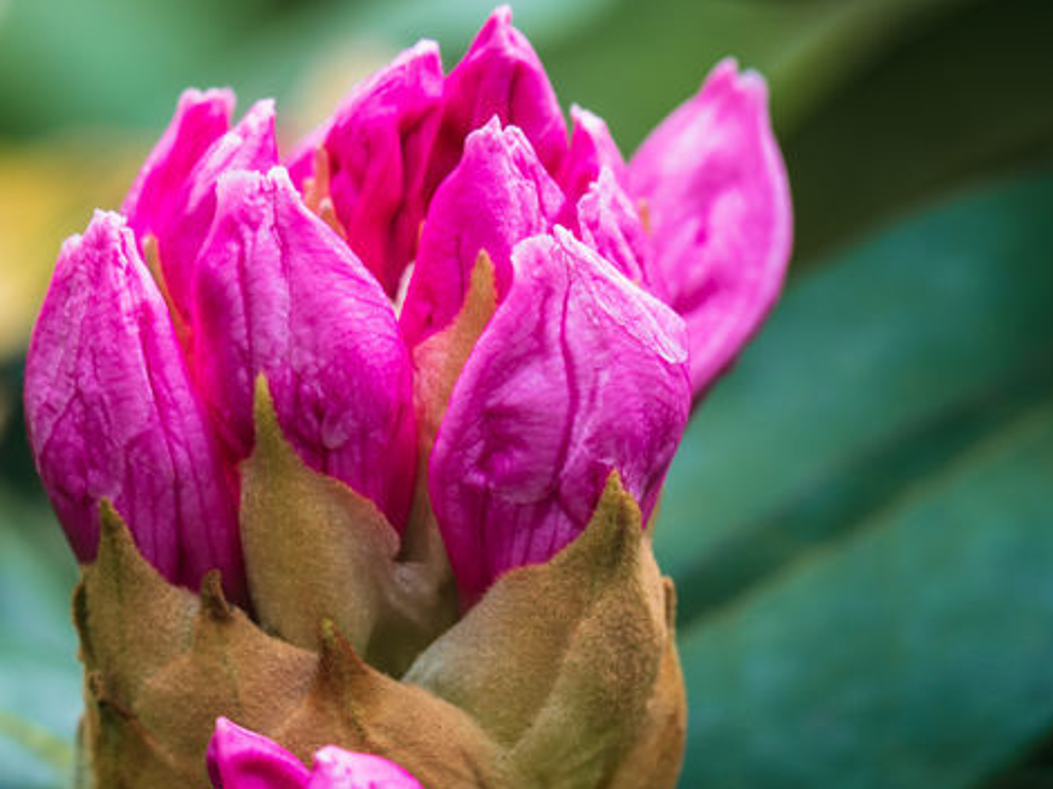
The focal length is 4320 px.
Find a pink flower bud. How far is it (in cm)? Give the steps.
Position in the image: (301, 341)
Edges: (222, 184), (402, 525)
Size in the image = √((402 − 222)² + (525 − 184)²) = 386 px
True size ≈ 1.6 cm
Depth = focal length × true size ÷ size in the image = 4320 × 1.6 ÷ 386 = 17.9 cm
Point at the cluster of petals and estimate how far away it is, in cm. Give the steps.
Position in the image: (404, 310)
Edges: (32, 402), (785, 218)
Size in the image = √((785 − 32)² + (402 − 218)²) = 775 px
True size ≈ 3.3 cm
Depth = focal length × true size ÷ size in the image = 4320 × 3.3 ÷ 775 = 18.4 cm
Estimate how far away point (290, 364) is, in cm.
18.1
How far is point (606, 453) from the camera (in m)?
0.181
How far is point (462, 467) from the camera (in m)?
0.182
